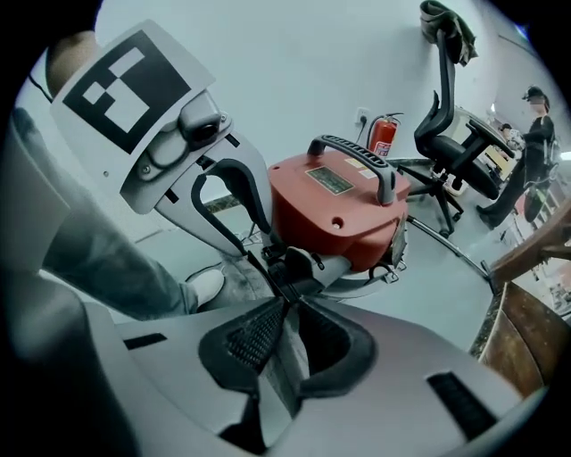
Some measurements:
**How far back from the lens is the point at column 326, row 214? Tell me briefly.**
It's roughly 15.1 cm from the lens.

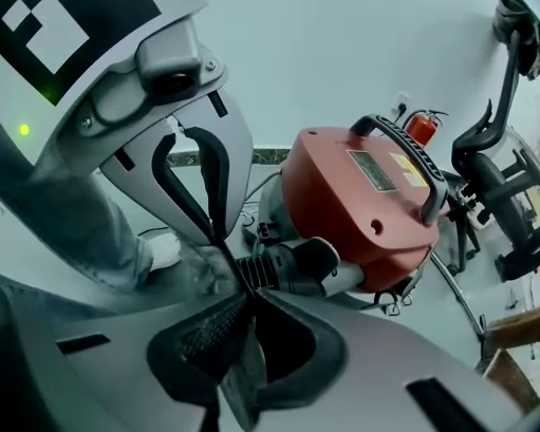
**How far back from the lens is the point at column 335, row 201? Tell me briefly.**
It's roughly 14.3 cm from the lens.

